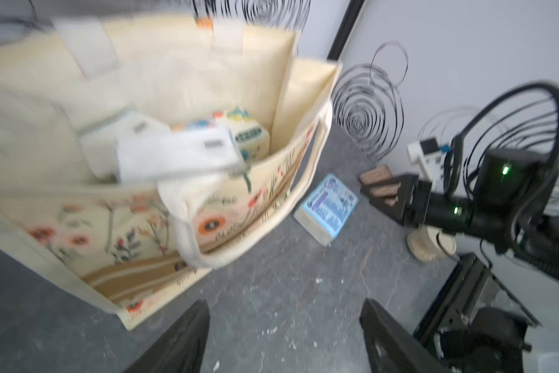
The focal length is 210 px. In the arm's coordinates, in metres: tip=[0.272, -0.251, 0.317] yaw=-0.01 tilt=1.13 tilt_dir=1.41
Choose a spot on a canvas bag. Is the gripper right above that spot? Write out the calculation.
Canvas bag: pixel (97, 236)
Where the gripper would land: (227, 341)
Error right in the image ≈ -0.123 m
Error up in the image ≈ 0.051 m
Image right, in the arm's axes = (cos(yaw), sin(yaw)) = (cos(-0.01), sin(-0.01)) = (1.000, -0.010)
Image up, in the arm's axes = (-sin(yaw), cos(yaw)) = (0.010, 1.000)
Move = error right * image right + error up * image up = -0.123 * (1.000, -0.010) + 0.051 * (0.010, 1.000) = (-0.122, 0.052) m
New position = tip + move = (0.272, -0.251) + (-0.122, 0.052) = (0.150, -0.199) m
Length of the move = sqrt((-0.122)^2 + 0.052^2) = 0.133 m
Lined up (within 0.02 m)? 0.133 >= 0.02, so no
